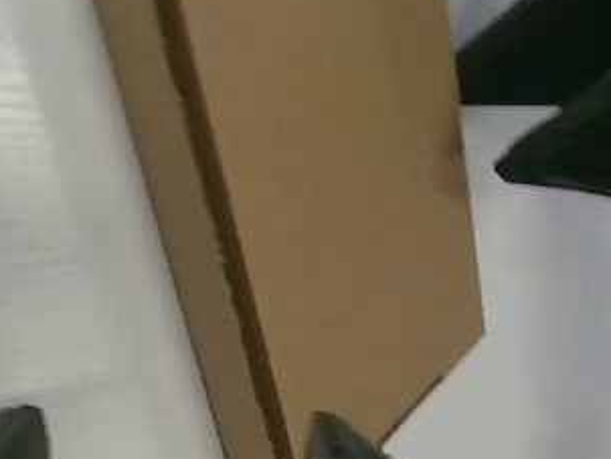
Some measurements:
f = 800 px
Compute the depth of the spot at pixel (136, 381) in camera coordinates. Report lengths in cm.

22.7 cm

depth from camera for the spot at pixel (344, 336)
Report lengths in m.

0.258 m

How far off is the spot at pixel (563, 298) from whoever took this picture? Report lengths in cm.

50.4 cm

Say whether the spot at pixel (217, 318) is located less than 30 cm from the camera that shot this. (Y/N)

Y

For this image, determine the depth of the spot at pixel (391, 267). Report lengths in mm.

279 mm

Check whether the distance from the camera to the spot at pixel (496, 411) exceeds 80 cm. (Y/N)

N

